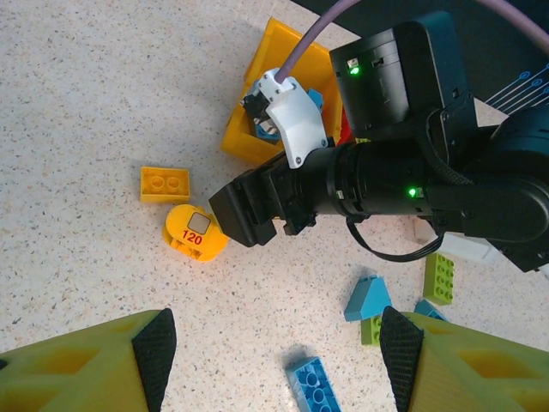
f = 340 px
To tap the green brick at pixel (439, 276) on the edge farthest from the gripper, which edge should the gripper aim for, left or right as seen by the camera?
Right
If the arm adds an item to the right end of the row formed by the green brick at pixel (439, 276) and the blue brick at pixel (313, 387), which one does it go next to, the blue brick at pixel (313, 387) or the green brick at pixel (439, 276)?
The green brick
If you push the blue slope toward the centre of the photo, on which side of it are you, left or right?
Right
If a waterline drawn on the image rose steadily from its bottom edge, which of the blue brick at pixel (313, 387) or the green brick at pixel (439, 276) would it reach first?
The blue brick
